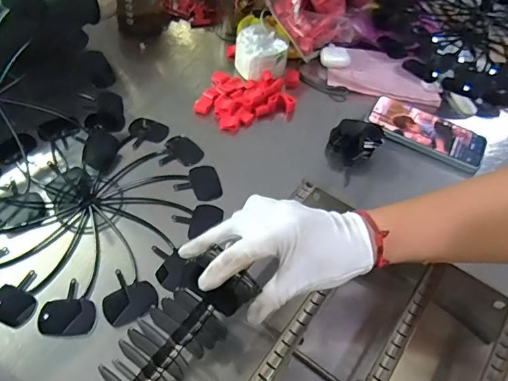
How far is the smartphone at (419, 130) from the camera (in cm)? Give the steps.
Edges: (371, 109), (483, 157)
Actual size across the view ≈ 17.5 cm
Size in pixels = √((483 - 371)² + (157 - 109)²) = 122 px
Focal length ≈ 430 px
Distance = focal length × actual size / size in pixels = 430 × 17.5 / 122 = 61.7 cm
